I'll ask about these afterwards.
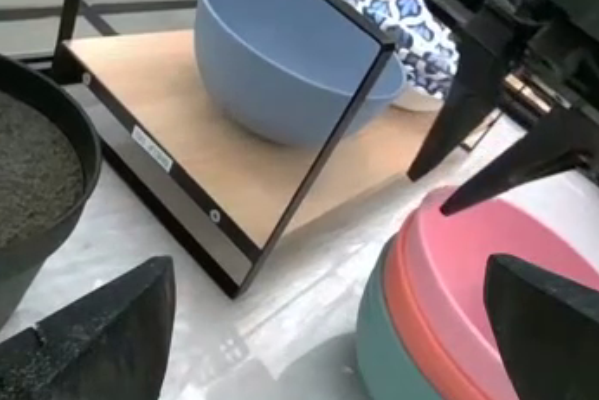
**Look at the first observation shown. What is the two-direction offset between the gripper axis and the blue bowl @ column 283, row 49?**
You'd go 10 mm left and 18 mm up.

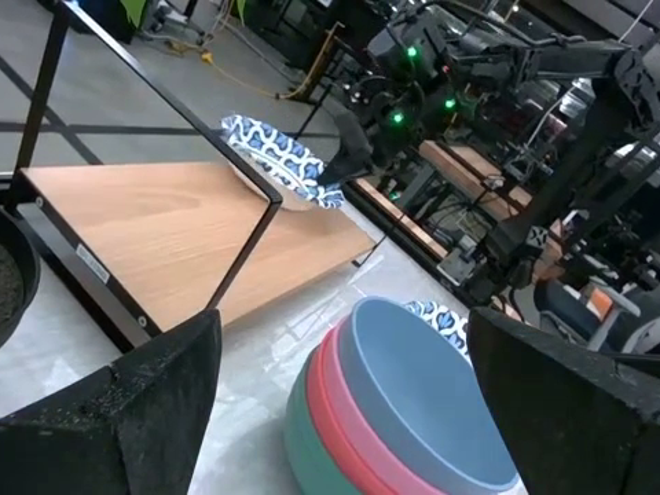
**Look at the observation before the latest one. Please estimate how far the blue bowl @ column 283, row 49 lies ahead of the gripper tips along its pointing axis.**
225 mm more.

